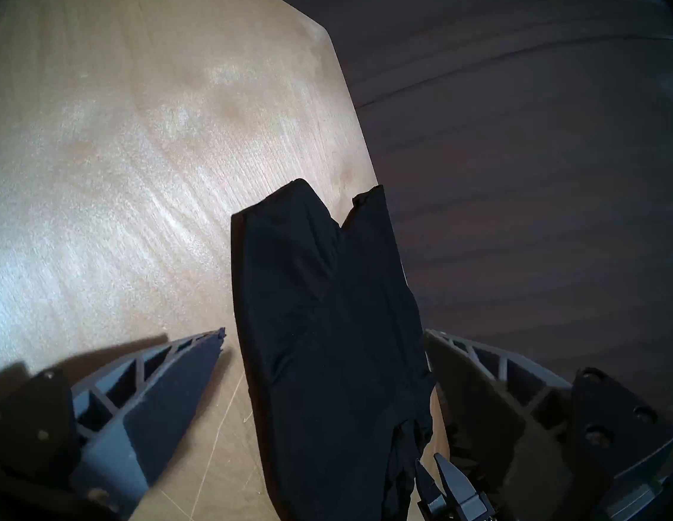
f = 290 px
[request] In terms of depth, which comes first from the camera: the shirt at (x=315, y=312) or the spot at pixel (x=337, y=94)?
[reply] shirt at (x=315, y=312)
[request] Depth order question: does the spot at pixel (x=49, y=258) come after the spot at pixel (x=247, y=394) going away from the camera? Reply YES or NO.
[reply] NO
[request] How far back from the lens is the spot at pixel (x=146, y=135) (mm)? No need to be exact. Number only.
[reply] 143
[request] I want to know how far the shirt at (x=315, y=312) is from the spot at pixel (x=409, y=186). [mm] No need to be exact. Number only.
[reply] 953
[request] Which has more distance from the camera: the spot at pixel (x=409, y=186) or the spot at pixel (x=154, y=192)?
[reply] spot at pixel (x=409, y=186)
